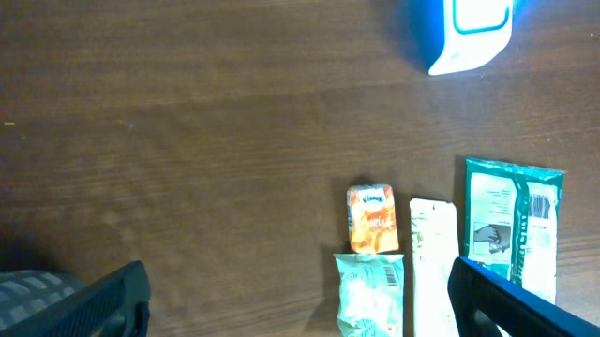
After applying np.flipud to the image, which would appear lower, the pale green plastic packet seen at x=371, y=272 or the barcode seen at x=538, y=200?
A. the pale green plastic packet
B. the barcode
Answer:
B
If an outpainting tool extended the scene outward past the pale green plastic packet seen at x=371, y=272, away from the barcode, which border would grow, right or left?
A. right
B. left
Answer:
B
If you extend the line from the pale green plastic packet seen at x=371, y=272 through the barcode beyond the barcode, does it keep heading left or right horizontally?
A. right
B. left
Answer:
A
